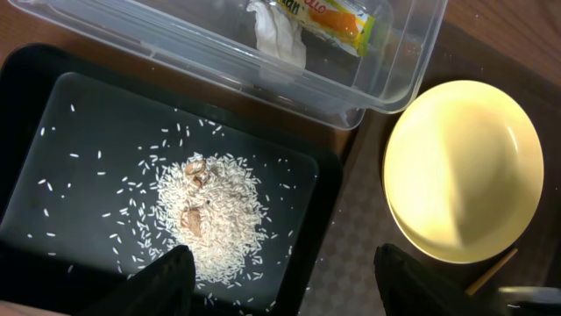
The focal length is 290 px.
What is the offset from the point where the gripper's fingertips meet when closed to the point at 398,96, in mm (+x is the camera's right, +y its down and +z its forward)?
(79, -76, 97)

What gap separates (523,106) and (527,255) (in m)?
0.172

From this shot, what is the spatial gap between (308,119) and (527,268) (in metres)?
0.309

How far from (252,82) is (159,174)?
0.390ft

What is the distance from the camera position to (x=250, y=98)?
0.886 feet

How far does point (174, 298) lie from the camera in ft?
0.265

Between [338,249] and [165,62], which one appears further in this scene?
[338,249]

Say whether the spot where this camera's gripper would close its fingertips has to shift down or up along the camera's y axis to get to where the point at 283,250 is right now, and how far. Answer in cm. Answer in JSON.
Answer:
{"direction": "down", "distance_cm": 5.6}

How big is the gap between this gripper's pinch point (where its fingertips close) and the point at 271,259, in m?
0.192

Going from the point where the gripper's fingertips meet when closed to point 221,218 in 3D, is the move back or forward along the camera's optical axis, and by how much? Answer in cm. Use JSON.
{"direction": "forward", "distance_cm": 16.8}

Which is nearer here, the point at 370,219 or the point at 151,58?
the point at 151,58

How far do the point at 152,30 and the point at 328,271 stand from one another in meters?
0.269

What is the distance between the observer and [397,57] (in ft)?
0.728

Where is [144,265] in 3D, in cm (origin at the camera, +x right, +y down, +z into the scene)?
(-12.6, 9.7, 25.6)

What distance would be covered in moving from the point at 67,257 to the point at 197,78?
0.637ft

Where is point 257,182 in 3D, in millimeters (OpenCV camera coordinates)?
(-24, 22, 272)

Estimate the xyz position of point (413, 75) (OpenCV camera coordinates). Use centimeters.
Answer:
(8.8, -5.6, 19.0)

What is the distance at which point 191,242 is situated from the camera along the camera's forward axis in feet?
0.857

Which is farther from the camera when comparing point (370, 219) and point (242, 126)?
point (370, 219)

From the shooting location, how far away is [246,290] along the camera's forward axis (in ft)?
0.895

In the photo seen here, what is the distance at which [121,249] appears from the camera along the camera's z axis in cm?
25.3

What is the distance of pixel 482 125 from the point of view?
309mm

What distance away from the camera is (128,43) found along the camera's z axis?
9.78 inches

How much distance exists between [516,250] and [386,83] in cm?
26.9

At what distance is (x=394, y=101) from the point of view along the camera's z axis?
19.0cm
